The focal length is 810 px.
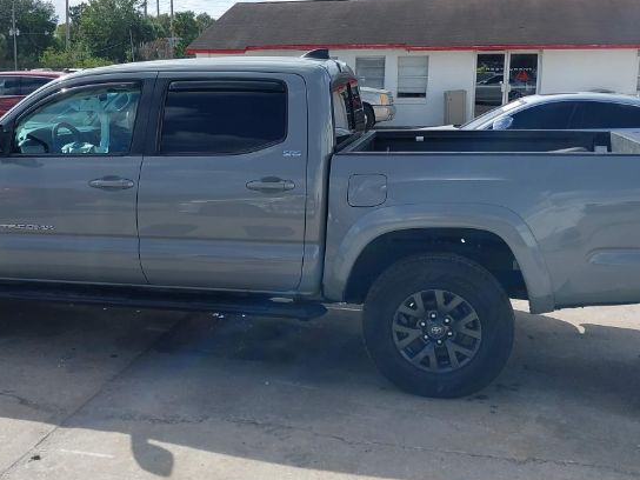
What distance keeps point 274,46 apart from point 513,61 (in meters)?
6.90

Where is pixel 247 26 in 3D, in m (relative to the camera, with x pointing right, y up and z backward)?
(-2.31, 6.83, -25.64)

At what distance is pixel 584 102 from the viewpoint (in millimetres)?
10262

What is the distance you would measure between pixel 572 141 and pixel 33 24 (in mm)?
77801

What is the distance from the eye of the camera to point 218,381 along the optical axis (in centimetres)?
502

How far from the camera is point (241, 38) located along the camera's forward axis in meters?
24.7

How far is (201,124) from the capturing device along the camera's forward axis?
489 centimetres

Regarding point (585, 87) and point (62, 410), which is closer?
point (62, 410)

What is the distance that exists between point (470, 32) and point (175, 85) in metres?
20.0

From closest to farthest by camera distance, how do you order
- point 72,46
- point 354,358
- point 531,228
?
point 531,228 < point 354,358 < point 72,46

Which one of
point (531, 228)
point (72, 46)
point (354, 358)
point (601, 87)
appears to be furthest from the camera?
point (72, 46)

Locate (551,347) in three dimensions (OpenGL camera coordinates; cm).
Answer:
(157, -73, -575)

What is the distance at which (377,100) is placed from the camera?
19.3 m

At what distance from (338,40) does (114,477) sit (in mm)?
21128

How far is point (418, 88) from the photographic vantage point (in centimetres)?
2400

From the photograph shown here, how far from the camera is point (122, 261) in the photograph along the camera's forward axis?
4978mm

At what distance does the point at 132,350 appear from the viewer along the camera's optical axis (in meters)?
5.53

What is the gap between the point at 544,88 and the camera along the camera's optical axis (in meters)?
23.4

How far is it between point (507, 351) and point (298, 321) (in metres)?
1.97

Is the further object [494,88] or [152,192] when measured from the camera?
[494,88]

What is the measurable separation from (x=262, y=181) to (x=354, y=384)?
1.37 meters

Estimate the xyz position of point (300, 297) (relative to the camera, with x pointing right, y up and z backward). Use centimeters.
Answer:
(-12, -34, -489)

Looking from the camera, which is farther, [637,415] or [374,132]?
[374,132]
